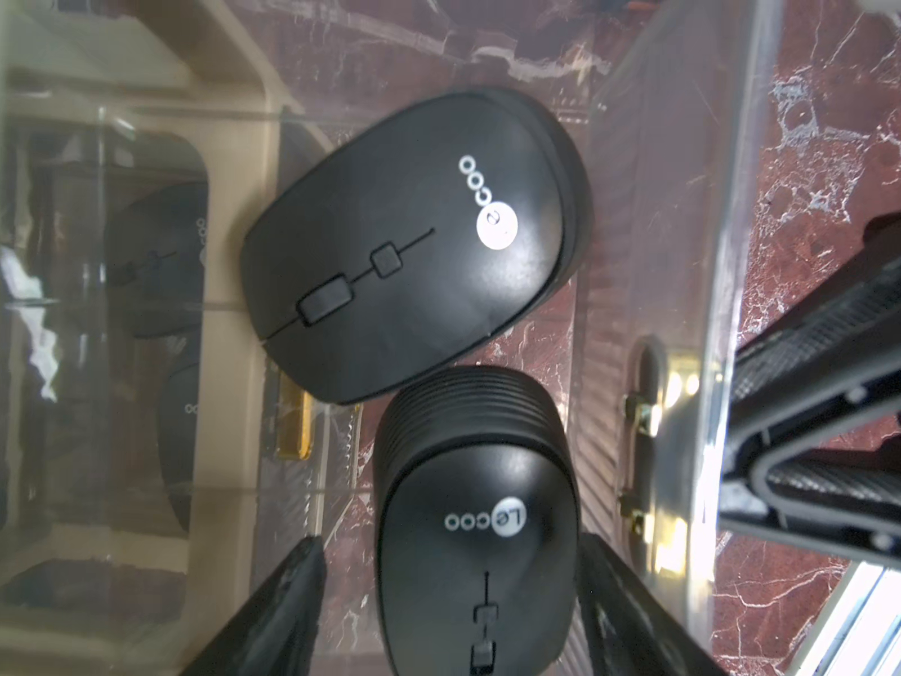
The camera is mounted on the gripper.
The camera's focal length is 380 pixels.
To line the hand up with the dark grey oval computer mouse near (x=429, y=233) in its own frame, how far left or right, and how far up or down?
0.2 in to the left, 2.7 in up
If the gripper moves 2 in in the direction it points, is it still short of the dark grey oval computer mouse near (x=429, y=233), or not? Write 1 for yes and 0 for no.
0
